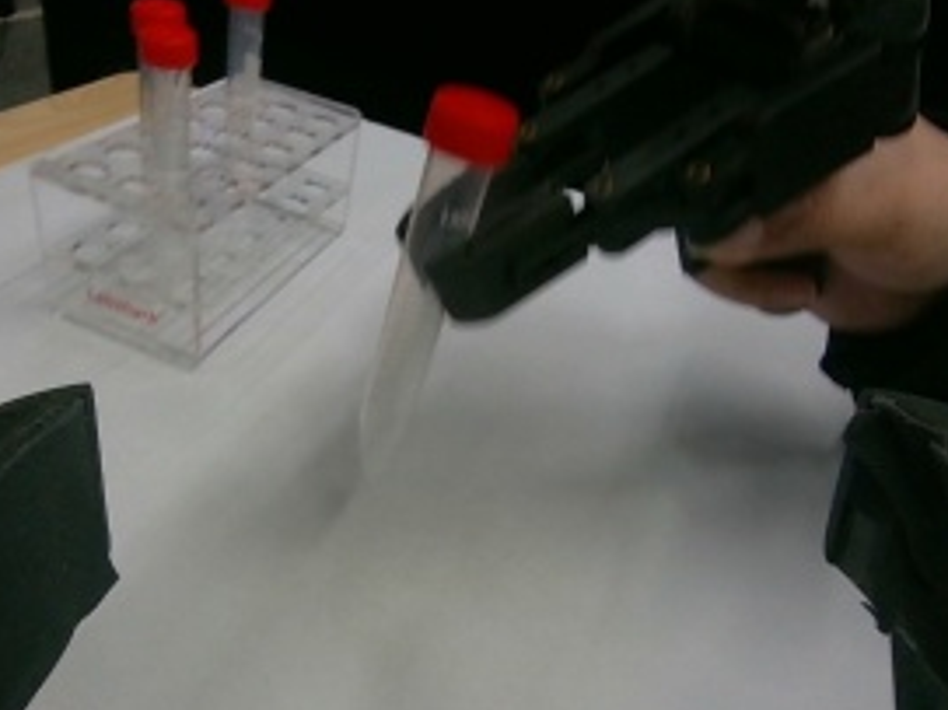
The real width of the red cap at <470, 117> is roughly 0.020 m.
